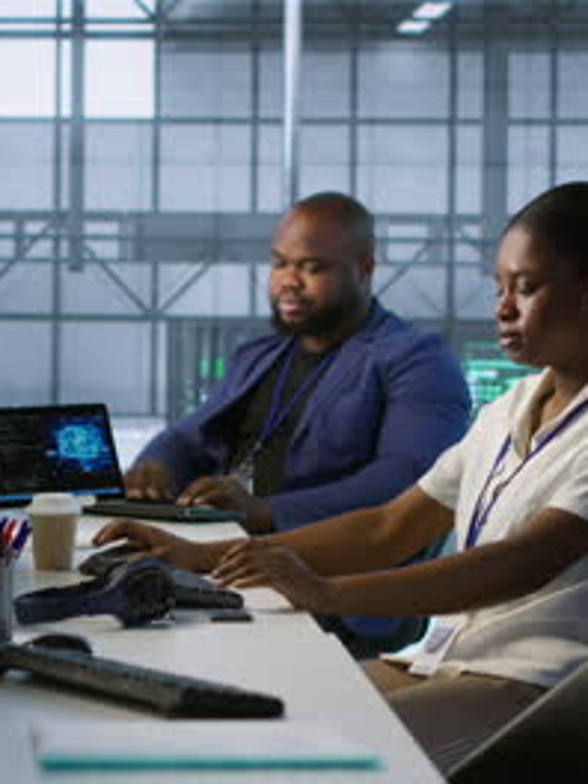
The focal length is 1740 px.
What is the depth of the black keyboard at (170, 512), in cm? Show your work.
Opposite edges: (84, 507), (237, 517)
Real size ≈ 31.5 cm
Size in the image = √((237 − 84)² + (517 − 507)²) = 153 px
Depth = focal length × real size ÷ size in the image = 1740 × 31.5 ÷ 153 = 358.2 cm
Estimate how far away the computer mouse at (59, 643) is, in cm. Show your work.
Opposite edges: (26, 641), (92, 650)
Real size ≈ 8.3 cm
Size in the image = √((92 − 26)² + (650 − 641)²) = 67 px
Depth = focal length × real size ÷ size in the image = 1740 × 8.3 ÷ 67 = 215.6 cm
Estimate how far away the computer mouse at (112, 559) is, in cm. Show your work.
Opposite edges: (80, 574), (138, 547)
Real size ≈ 10.5 cm
Size in the image = √((138 − 80)² + (574 − 547)²) = 64 px
Depth = focal length × real size ÷ size in the image = 1740 × 10.5 ÷ 64 = 285.5 cm
